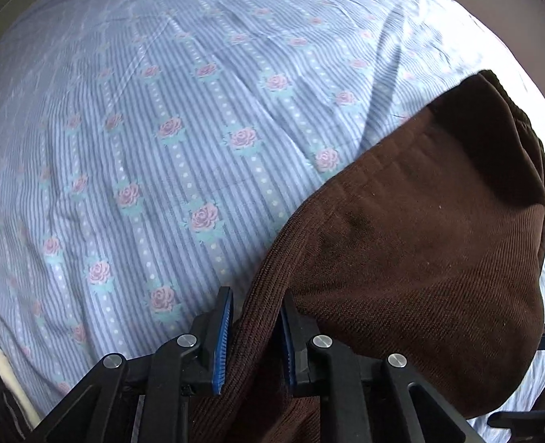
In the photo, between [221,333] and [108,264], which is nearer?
[221,333]

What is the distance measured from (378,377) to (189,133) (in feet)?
0.663

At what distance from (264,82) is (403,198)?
0.507 feet

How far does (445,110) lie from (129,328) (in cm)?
35.5

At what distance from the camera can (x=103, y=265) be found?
0.530 ft

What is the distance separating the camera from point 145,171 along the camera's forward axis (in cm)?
17.9

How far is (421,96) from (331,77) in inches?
4.15

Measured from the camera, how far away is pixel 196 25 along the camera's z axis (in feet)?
0.740

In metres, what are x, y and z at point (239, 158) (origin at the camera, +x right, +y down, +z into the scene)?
(-0.025, -0.048, 0.183)

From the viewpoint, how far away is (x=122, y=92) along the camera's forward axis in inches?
7.85

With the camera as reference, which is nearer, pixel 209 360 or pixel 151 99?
pixel 209 360

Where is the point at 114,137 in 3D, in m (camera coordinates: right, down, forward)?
(-0.145, -0.080, 0.187)

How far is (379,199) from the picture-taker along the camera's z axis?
15.0 centimetres

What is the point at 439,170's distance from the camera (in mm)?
169

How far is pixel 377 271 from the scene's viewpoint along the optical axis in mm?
133

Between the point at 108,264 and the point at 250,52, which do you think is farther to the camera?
the point at 250,52

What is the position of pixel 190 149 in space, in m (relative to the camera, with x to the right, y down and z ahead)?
(-0.064, -0.058, 0.184)

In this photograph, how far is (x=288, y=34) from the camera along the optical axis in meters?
0.222

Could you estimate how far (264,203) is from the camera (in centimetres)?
17.5

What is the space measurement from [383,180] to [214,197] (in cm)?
12.1

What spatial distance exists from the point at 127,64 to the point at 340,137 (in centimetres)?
25.1

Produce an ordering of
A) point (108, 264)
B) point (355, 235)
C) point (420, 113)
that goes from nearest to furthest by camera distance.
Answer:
point (355, 235), point (108, 264), point (420, 113)

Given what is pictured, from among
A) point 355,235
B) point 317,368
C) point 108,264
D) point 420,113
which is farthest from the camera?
point 420,113
